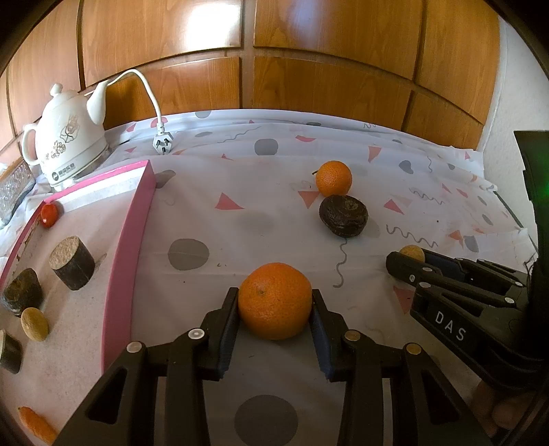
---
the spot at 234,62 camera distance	28.5 cm
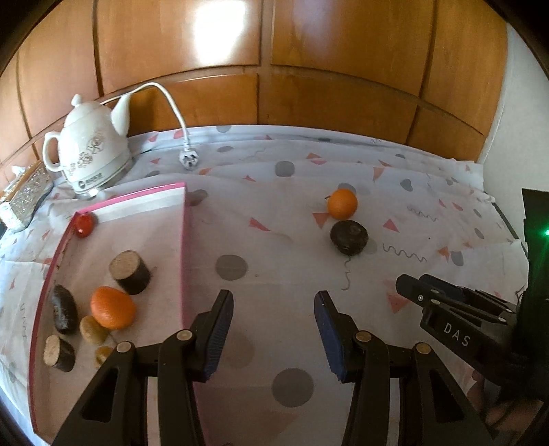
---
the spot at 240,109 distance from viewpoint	37.3 cm
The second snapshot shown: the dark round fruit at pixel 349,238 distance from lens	20.7 cm
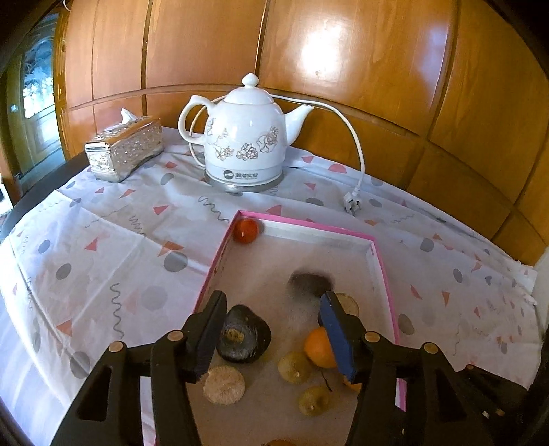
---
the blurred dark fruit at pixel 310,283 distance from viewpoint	22.8 cm
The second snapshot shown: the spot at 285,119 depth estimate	39.7 cm
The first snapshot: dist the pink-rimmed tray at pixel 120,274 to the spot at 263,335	8.9 cm
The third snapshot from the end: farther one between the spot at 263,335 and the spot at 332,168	The spot at 332,168
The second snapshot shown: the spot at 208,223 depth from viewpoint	22.7 cm
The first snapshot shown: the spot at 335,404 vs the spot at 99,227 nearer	The spot at 335,404
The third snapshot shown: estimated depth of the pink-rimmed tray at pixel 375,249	24.3 cm
